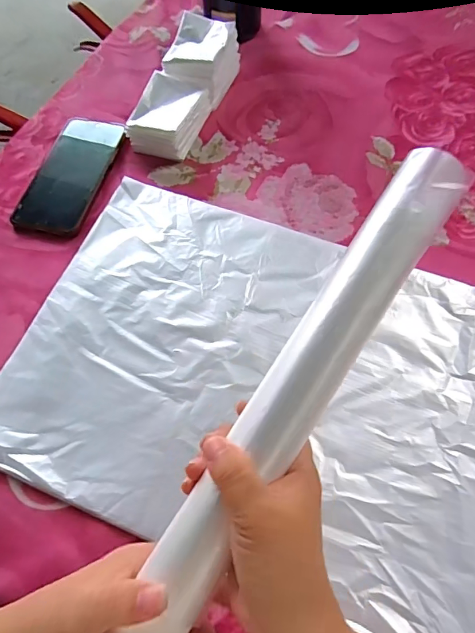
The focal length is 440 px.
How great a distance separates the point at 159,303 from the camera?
41.1 cm

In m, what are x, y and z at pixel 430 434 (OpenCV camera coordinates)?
(0.157, 0.096, 0.354)

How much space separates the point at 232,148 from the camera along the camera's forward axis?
19.73 inches

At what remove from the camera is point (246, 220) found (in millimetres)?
447

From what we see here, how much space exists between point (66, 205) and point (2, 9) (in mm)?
1811

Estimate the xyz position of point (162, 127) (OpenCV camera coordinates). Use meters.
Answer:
(-0.080, -0.202, 0.468)

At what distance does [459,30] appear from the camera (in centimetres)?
58.2

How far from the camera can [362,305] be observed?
0.263 m

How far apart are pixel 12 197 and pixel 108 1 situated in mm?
1971

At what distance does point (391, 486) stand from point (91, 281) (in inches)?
12.58

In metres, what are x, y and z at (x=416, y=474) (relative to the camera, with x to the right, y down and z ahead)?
(0.141, 0.124, 0.341)

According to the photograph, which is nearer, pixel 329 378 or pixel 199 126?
pixel 329 378

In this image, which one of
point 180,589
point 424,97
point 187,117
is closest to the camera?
point 180,589

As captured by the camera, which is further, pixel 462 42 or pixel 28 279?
pixel 462 42

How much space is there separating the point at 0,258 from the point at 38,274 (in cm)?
4.8

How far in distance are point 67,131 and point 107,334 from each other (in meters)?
0.267

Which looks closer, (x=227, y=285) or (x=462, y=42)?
(x=227, y=285)

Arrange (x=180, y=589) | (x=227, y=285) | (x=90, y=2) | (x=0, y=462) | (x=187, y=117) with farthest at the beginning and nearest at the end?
1. (x=90, y=2)
2. (x=187, y=117)
3. (x=227, y=285)
4. (x=0, y=462)
5. (x=180, y=589)

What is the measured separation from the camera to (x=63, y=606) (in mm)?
217

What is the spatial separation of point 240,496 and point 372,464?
0.562 feet

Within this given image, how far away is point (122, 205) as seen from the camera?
0.460m

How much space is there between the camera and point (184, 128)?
1.553 feet

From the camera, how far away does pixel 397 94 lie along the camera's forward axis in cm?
52.7
